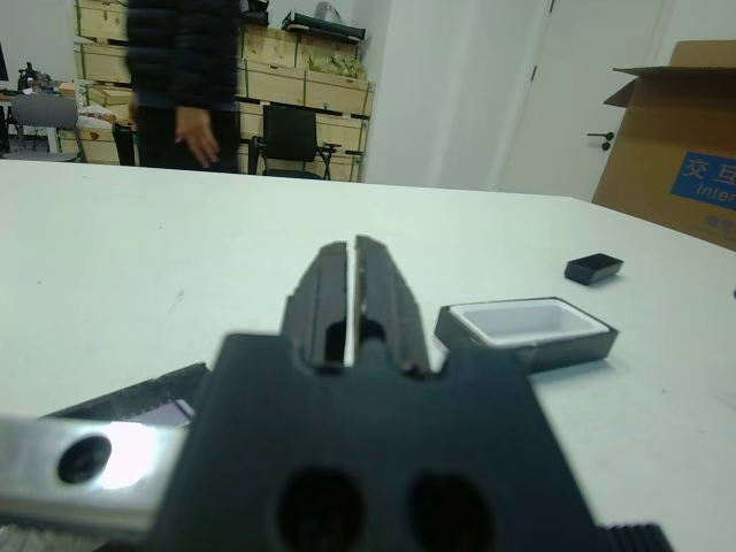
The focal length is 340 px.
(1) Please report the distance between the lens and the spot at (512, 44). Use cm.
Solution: 228.4
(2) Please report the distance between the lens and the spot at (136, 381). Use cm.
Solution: 16.1
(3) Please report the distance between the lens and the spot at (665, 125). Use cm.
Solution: 152.1
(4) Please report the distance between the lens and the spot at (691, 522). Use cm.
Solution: 12.4
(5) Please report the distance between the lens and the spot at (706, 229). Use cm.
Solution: 139.1
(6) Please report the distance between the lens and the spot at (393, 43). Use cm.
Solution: 214.5
